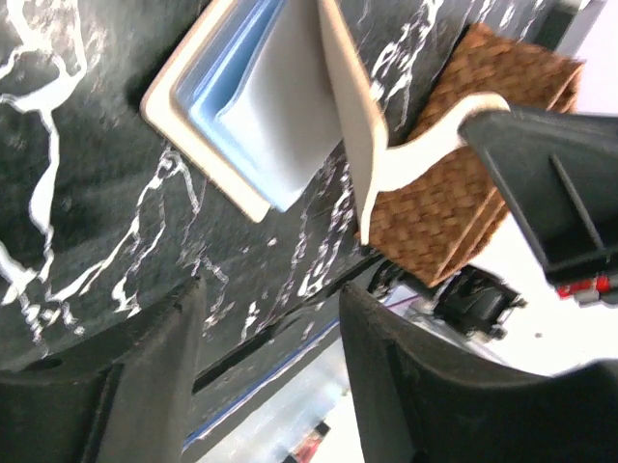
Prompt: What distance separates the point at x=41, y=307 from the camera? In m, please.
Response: The camera is 0.143 m from the point at x=41, y=307.

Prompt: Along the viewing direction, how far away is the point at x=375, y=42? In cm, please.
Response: Approximately 22.4 cm.

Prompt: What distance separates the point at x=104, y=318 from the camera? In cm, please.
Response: That's 17.3 cm.

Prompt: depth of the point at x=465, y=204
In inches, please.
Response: The point at x=465, y=204 sits about 12.6 in away.

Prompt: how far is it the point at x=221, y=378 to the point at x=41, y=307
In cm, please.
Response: They're about 20.5 cm apart.

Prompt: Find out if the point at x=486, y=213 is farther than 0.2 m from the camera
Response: Yes.

